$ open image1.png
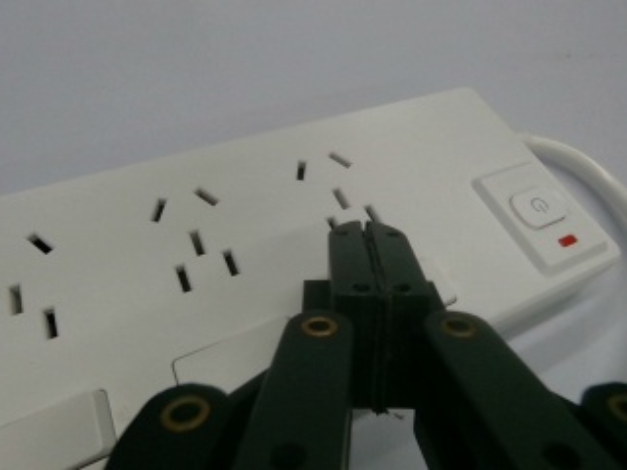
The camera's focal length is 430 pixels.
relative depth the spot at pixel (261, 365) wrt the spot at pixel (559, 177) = -83 millimetres
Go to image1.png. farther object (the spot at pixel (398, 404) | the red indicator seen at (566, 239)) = the red indicator seen at (566, 239)
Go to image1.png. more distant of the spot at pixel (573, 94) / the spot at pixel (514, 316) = the spot at pixel (573, 94)
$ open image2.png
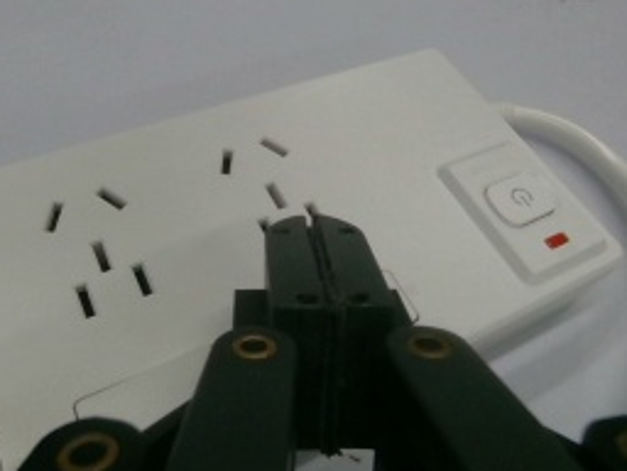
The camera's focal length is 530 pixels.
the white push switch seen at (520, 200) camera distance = 143 millimetres
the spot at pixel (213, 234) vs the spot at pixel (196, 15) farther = the spot at pixel (196, 15)
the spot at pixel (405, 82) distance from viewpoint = 165 millimetres
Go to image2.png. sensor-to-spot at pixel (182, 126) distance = 140 millimetres
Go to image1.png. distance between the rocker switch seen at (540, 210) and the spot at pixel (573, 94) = 123 millimetres
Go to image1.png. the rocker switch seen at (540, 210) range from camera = 133 millimetres
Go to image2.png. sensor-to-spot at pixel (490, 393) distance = 66 millimetres
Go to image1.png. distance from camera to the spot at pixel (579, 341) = 140 millimetres
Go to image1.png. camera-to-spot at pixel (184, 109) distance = 181 millimetres
